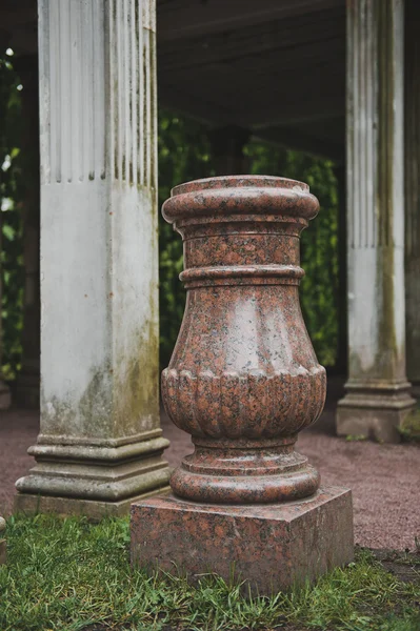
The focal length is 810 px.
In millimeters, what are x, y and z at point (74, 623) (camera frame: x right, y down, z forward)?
(-408, 925, 2439)

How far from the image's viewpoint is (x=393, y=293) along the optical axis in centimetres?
675

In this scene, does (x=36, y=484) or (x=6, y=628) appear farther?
(x=36, y=484)

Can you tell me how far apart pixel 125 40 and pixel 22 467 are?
117 inches

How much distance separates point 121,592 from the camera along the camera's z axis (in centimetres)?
270

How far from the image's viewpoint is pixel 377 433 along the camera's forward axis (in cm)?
679

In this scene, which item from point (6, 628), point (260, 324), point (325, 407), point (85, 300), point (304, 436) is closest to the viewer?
point (6, 628)

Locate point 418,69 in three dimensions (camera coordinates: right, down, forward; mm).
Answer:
(1908, -2250, 7430)

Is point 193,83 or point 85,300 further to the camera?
point 193,83

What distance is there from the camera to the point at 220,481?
110 inches

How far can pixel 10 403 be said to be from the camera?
8.82m

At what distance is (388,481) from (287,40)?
218 inches

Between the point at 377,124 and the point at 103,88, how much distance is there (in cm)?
349

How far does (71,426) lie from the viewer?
153 inches

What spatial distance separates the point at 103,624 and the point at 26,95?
301 inches

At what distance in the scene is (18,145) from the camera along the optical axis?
9594mm

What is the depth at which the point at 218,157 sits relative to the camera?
40.6 feet

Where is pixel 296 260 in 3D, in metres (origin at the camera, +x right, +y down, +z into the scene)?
(0.32, -0.20, 3.00)

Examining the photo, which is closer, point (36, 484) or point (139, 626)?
point (139, 626)

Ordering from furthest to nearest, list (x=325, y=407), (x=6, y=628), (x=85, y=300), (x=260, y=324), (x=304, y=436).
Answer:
(x=325, y=407) → (x=304, y=436) → (x=85, y=300) → (x=260, y=324) → (x=6, y=628)

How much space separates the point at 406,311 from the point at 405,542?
413 centimetres

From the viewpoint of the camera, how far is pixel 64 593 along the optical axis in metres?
2.69

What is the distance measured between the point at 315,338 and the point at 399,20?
8.85 meters
